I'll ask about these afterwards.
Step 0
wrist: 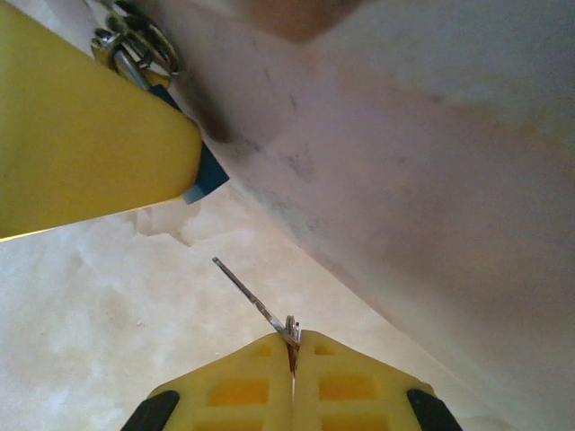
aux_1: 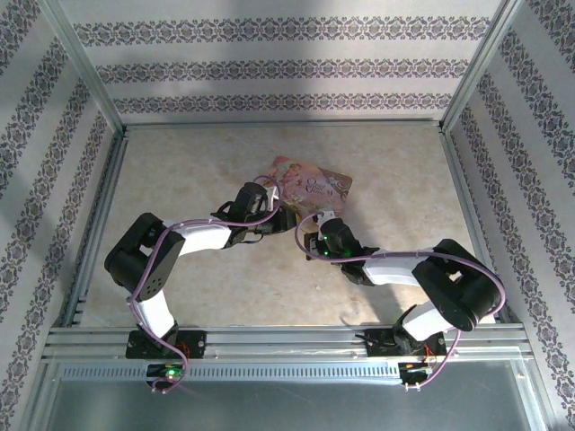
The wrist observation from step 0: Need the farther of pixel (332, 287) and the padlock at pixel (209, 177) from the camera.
Pixel (332, 287)

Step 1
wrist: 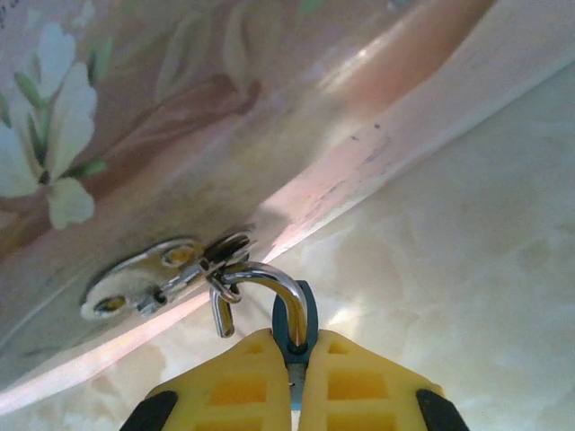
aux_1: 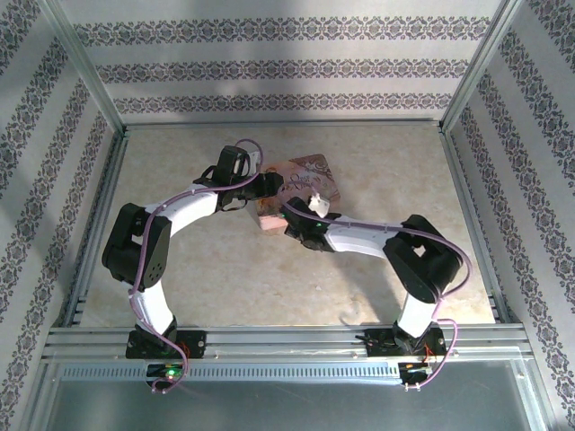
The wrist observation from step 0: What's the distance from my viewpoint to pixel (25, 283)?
About 190 millimetres

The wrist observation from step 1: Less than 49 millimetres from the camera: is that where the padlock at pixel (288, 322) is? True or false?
False

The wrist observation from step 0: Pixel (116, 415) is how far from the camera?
About 143 millimetres

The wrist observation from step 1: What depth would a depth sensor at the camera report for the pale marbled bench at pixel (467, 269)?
About 108 millimetres

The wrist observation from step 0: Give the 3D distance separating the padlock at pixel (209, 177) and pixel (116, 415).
About 120 millimetres

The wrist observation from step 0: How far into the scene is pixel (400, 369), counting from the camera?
About 116 millimetres

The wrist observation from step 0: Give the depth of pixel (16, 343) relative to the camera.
About 175 millimetres

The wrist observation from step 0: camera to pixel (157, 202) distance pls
About 70 millimetres

